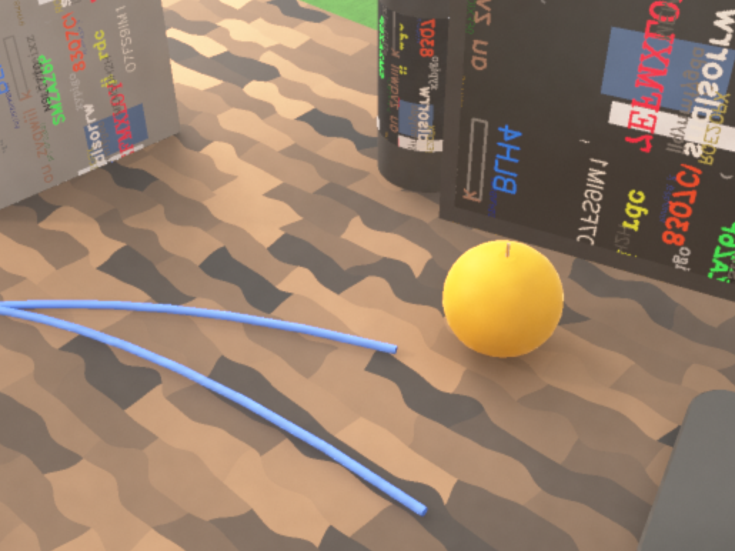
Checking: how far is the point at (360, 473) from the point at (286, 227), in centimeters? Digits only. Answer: 26.1
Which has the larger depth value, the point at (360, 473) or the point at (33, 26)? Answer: point at (33, 26)
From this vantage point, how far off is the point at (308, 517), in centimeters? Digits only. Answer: 58.3
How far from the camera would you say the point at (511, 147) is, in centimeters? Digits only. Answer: 50.9
